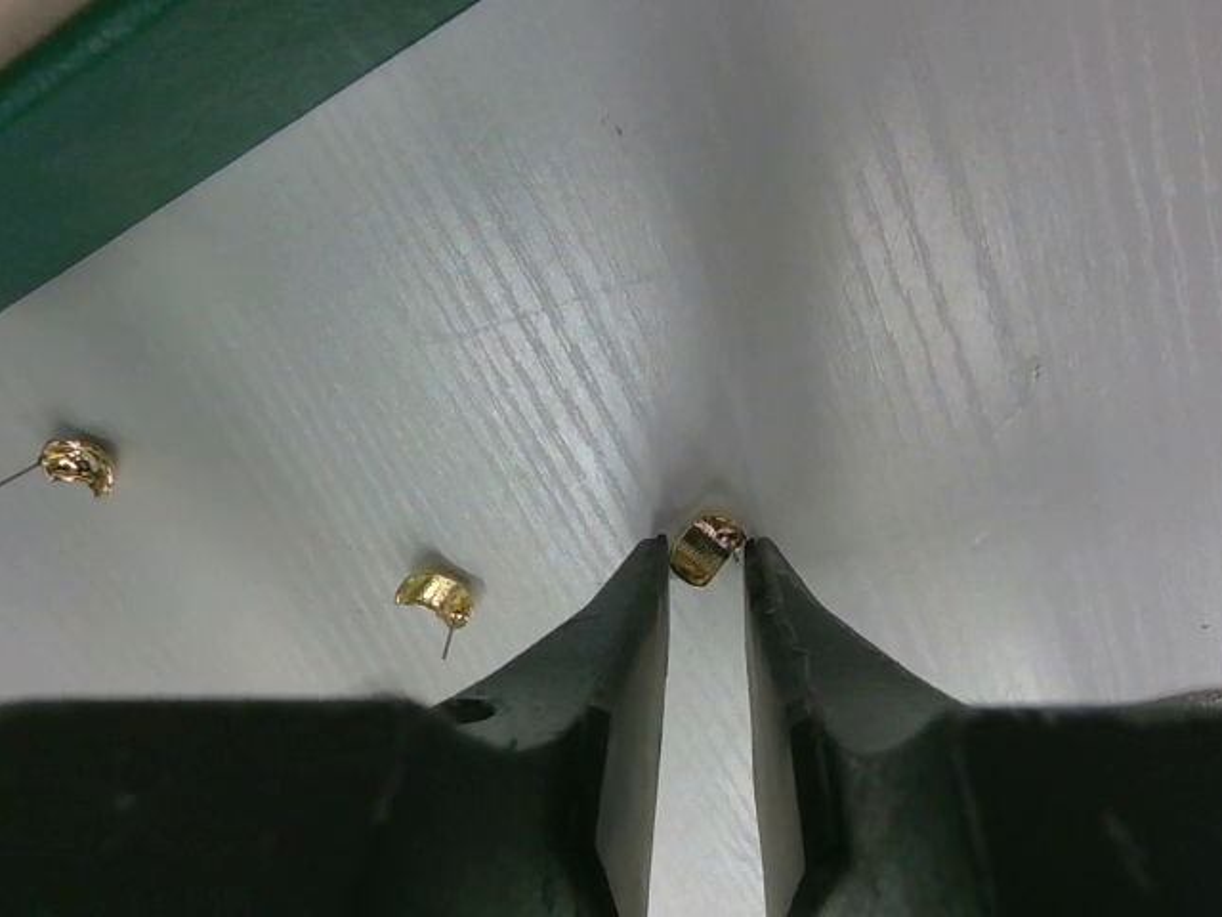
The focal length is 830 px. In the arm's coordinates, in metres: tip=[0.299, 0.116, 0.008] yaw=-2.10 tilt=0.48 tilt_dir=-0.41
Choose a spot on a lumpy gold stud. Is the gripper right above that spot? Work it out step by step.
Lumpy gold stud: pixel (432, 591)
Going straight down, the gripper lands at: (702, 554)
Error right in the picture ~ -0.051 m
Error up in the picture ~ -0.009 m
Picture right, in the arm's axes = (cos(yaw), sin(yaw)) = (cos(-2.10), sin(-2.10)) = (-0.505, -0.863)
Picture up, in the arm's axes = (-sin(yaw), cos(yaw)) = (0.863, -0.505)
Move = error right * picture right + error up * picture up = -0.051 * (-0.505, -0.863) + (-0.009) * (0.863, -0.505) = (0.018, 0.049) m
New position = tip + move = (0.299, 0.116) + (0.018, 0.049) = (0.317, 0.165) m
Distance to move = sqrt(0.018**2 + 0.049**2) = 0.052 m
Lined up (within 0.02 m)? 0.052 >= 0.02, so no
